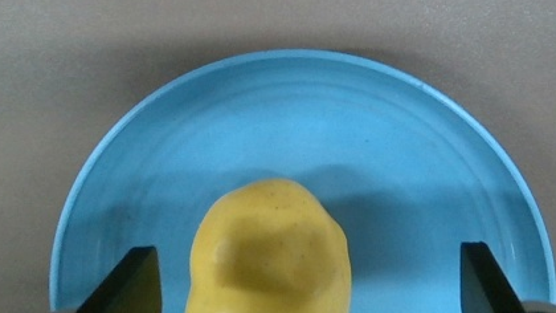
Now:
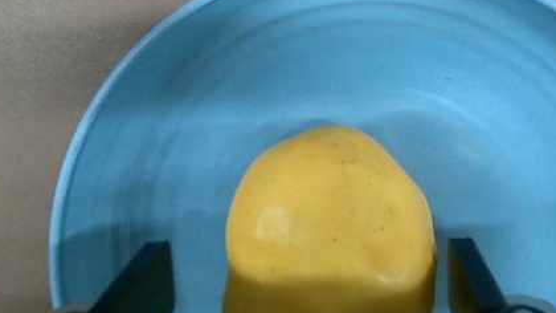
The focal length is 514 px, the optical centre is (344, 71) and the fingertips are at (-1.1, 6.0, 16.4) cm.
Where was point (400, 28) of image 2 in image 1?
[331, 102]
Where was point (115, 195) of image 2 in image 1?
[109, 211]
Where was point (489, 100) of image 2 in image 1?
[397, 157]
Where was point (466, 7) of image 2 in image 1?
[380, 90]
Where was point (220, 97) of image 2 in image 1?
[195, 143]
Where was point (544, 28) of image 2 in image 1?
[435, 109]
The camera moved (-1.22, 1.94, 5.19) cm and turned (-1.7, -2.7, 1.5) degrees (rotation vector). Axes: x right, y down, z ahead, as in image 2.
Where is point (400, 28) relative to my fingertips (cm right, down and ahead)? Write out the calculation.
Same point in image 1: (331, 102)
Lens distortion: small
Without the rotation = (331, 102) rotated by (1.7, 2.7, -1.5) degrees = (356, 87)
Disparity in y = 87 - 28 = 59 px
Pixels from centre = 87 - 71 = 16 px
Depth = (focal length * move down - pixels from centre * move ahead) / disparity = (514 * 1.94 - 16 * 5.19) / 59 = (997.16 - 83.04) / 59 = 914.12 / 59 = 15.5 cm
Right of the camera = (x - centre x) * depth / focal length = (400 - 344) * 15.5 / 514 = 1.7 cm
Down from the camera = (y - centre y) * depth / focal length = (28 - 71) * 15.5 / 514 = -1.3 cm
Offset = (right, down, depth) - fingertips = (1.7, -1.3, 15.5) - (-1.1, 6.0, 16.4) = (2.8, -7.3, -0.9) cm
Is that point where the fingertips would close? no
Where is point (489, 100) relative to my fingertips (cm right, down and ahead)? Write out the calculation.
Same point in image 1: (397, 157)
Lens distortion: small
Without the rotation = (397, 157) rotated by (1.7, 2.7, -1.5) degrees = (423, 140)
Disparity in x = 423 - 489 = -66 px
Pixels from centre = 423 - 344 = 79 px
Depth = (focal length * move right - pixels from centre * move ahead) / disparity = (514 * (-1.22) - 79 * 5.19) / (-66) = (-627.08 - 410.01) / (-66) = -1037.09 / (-66) = 15.7 cm
Right of the camera = (x - centre x) * depth / focal length = (489 - 344) * 15.7 / 514 = 4.4 cm
Down from the camera = (y - centre y) * depth / focal length = (100 - 71) * 15.7 / 514 = 0.9 cm
Offset = (right, down, depth) - fingertips = (4.4, 0.9, 15.7) - (-1.1, 6.0, 16.4) = (5.5, -5.1, -0.7) cm
Is that point where the fingertips would close? no
